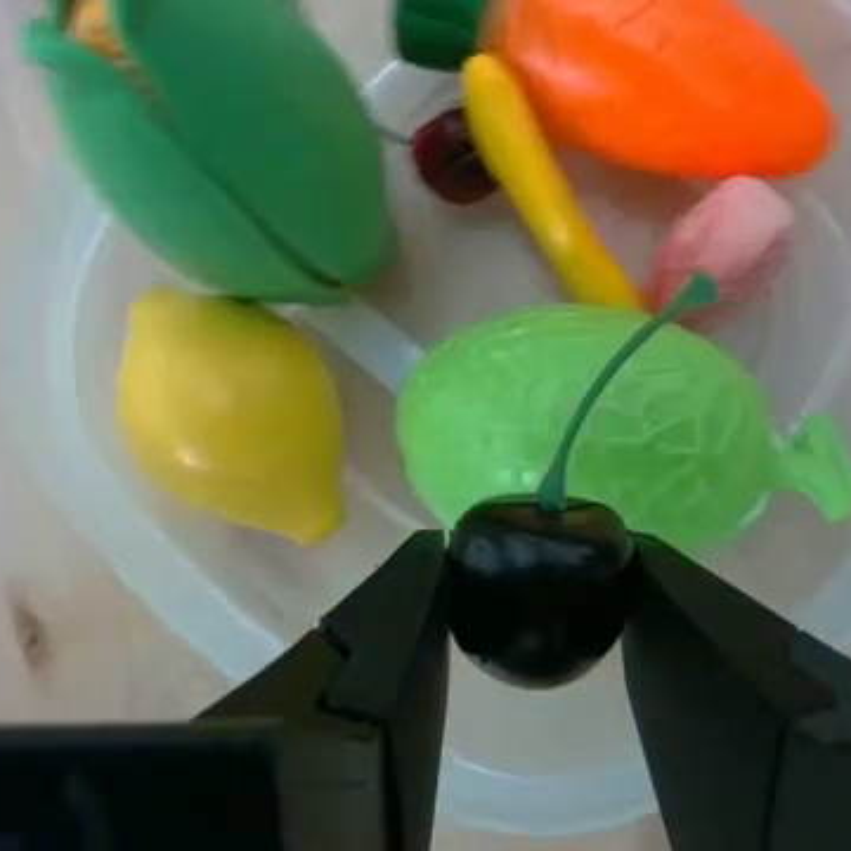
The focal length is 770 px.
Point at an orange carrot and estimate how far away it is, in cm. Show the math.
Location: (667, 83)
Endpoints: (525, 88), (814, 88)
Span in the image = 814 - 525 = 289 px
True span: about 6.2 cm
Depth = focal length * true span / span in the image = 770 * 6.2 / 289 = 16.5 cm
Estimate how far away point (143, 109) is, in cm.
12.2
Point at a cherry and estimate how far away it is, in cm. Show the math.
Location: (445, 157)
Endpoints: (430, 120), (469, 204)
Span in the image = sqrt((469 - 430)^2 + (204 - 120)^2) = 93 px
True span: about 2.1 cm
Depth = focal length * true span / span in the image = 770 * 2.1 / 93 = 17.4 cm
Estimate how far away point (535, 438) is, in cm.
15.1
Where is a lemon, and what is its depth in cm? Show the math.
Location: (230, 417)
Endpoints: (119, 394), (342, 434)
Span in the image = sqrt((342 - 119)^2 + (434 - 394)^2) = 227 px
True span: about 5.2 cm
Depth = focal length * true span / span in the image = 770 * 5.2 / 227 = 17.6 cm
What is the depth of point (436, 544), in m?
0.101
